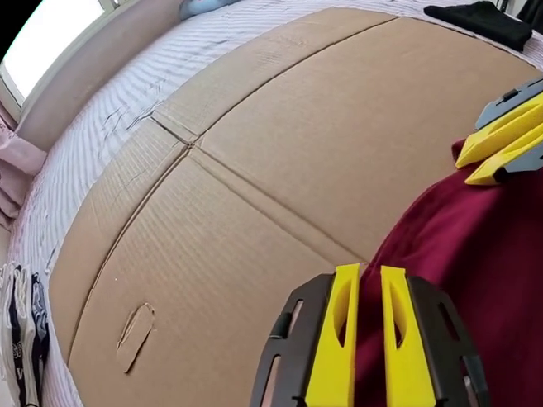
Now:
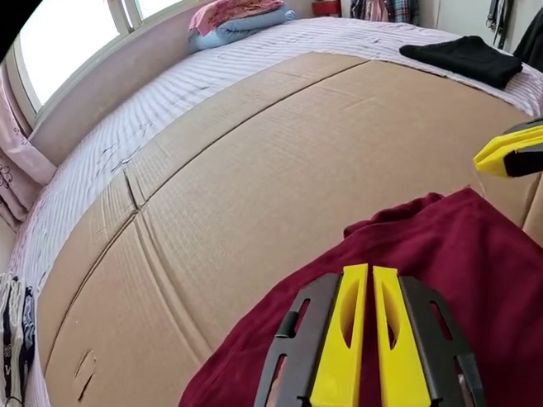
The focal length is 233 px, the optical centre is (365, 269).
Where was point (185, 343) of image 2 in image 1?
[309, 252]
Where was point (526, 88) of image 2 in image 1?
[539, 53]
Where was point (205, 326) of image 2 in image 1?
[333, 231]
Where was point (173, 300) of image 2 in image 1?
[281, 215]
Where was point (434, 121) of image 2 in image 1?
[481, 75]
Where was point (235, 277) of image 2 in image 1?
[356, 185]
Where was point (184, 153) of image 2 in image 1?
[236, 91]
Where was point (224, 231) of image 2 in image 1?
[327, 149]
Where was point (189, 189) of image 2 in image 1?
[262, 118]
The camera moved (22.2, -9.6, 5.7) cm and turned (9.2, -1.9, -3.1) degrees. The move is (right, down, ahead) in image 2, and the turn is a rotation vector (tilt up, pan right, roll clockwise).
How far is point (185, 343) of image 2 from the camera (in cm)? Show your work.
Match in image 1: (309, 252)
Lens distortion: too large to triangulate
Depth ≈ 30.7 cm
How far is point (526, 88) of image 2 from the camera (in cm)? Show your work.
Match in image 1: (539, 53)
Lens distortion: too large to triangulate
Depth ≈ 76.7 cm
